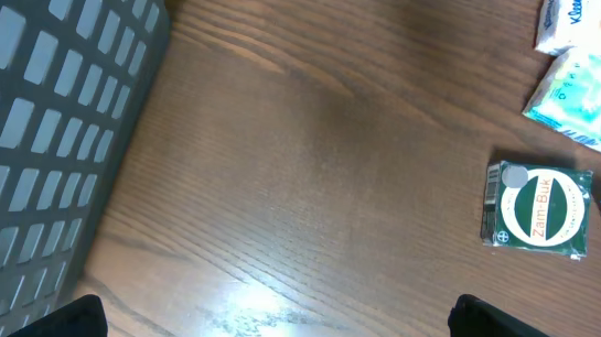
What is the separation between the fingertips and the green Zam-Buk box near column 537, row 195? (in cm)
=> 25.2
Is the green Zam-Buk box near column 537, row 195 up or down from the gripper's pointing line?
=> down
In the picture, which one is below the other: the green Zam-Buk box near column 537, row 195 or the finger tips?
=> the finger tips
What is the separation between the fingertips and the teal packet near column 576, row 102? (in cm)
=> 28.4
